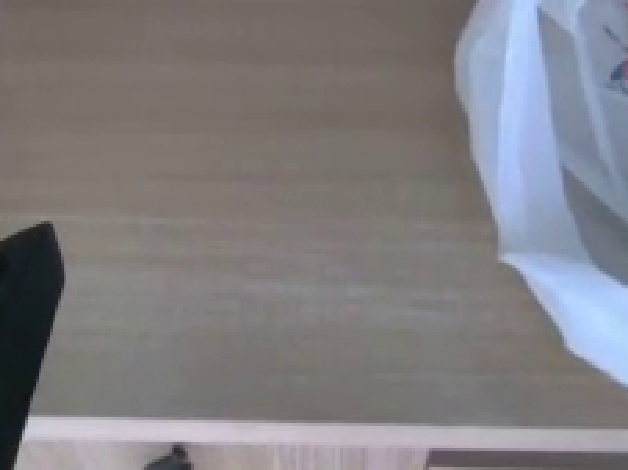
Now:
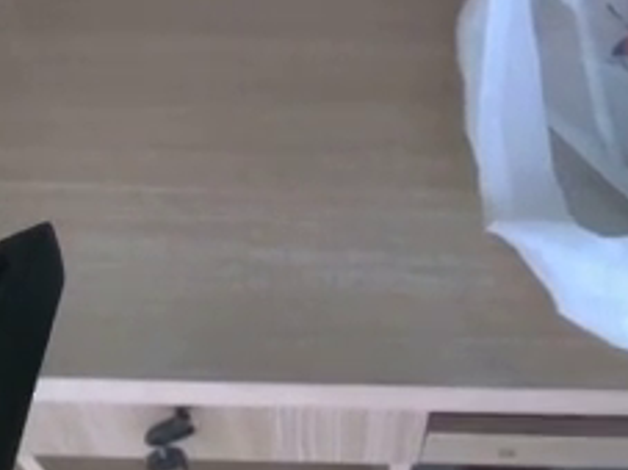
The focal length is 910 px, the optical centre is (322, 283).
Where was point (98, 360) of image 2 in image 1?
[91, 399]
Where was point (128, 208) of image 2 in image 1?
[124, 240]
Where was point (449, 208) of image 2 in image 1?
[452, 241]
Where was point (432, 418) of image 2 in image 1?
[433, 455]
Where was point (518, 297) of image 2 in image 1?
[521, 331]
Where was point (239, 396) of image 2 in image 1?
[236, 434]
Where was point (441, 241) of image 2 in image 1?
[442, 274]
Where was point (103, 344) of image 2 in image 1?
[97, 381]
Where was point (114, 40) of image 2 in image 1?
[111, 66]
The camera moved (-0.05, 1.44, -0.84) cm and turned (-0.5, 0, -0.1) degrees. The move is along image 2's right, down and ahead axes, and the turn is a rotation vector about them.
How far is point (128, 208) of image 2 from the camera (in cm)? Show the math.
Same point in image 1: (124, 240)
Lens distortion: small
With the camera's turn undone = (124, 240) rotated by (0.5, 0, 0.1) degrees = (124, 232)
Shift in y = 232 - 208 = 24 px
Pixels from centre = 232 - 283 = -51 px
Depth = (focal length × move down - pixels from centre × move ahead) / shift = (910 × 1.44 - (-51) × (-0.84)) / 24 = (1310.4 - 42.84) / 24 = 1267.56 / 24 = 52.8 cm
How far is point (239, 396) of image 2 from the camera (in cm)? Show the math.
Same point in image 1: (236, 434)
Lens distortion: small
With the camera's turn undone = (236, 434) rotated by (0.5, 0, 0.1) degrees = (236, 426)
Shift in y = 426 - 396 = 30 px
Pixels from centre = 426 - 283 = 143 px
Depth = (focal length × move down - pixels from centre × move ahead) / shift = (910 × 1.44 - 143 × (-0.84)) / 30 = (1310.4 - (-120.12)) / 30 = 1430.52 / 30 = 47.7 cm
